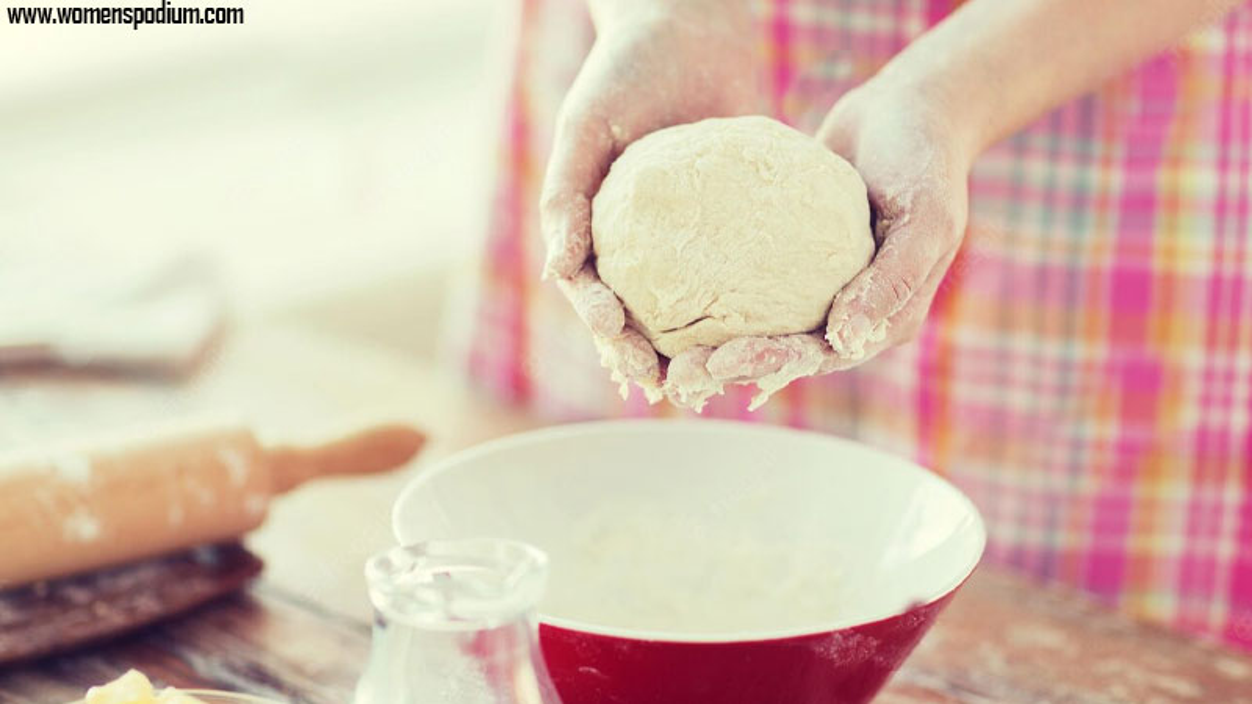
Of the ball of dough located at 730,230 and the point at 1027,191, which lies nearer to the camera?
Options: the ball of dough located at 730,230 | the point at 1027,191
the ball of dough located at 730,230

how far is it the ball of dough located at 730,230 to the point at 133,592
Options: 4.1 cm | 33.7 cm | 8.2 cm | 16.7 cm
33.7 cm

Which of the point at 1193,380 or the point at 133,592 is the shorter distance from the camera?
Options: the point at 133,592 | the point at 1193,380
the point at 133,592

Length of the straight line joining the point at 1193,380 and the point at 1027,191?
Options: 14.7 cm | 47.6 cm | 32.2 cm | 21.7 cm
14.7 cm

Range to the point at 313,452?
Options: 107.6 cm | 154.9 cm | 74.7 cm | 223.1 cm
107.6 cm

